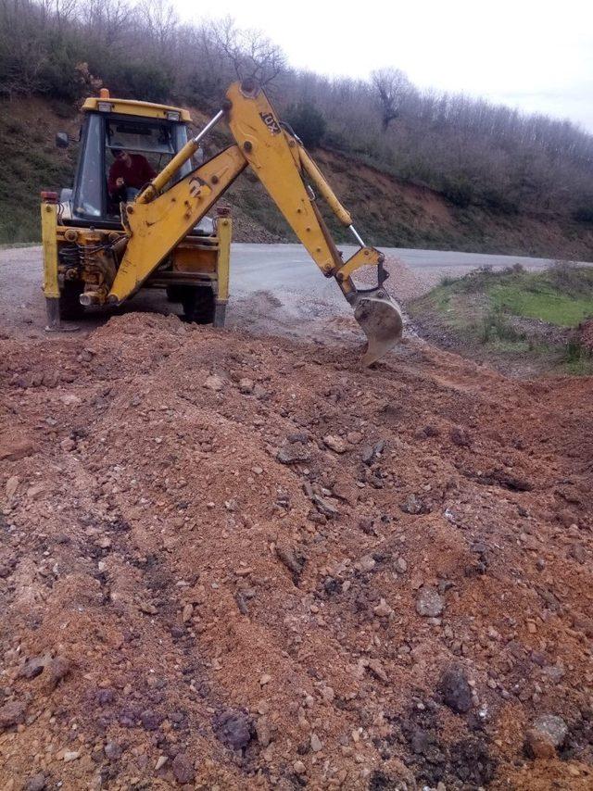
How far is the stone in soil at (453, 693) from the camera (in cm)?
333.8
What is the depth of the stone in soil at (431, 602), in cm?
386.5
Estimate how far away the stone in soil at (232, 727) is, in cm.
301.2
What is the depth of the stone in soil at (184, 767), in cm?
278.4
